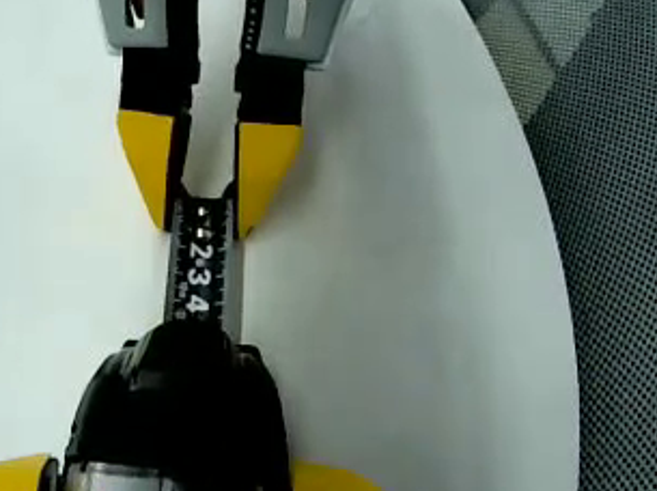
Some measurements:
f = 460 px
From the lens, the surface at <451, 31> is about 28.6 cm away.
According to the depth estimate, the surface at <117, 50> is 13.4 cm from the camera.
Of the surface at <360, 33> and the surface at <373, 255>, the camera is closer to the surface at <373, 255>.
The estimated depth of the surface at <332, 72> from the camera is 23.9 cm.
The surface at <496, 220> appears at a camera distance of 22.4 cm.
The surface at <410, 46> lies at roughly 26.6 cm from the camera.
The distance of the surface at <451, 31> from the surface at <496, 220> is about 14.5 cm.
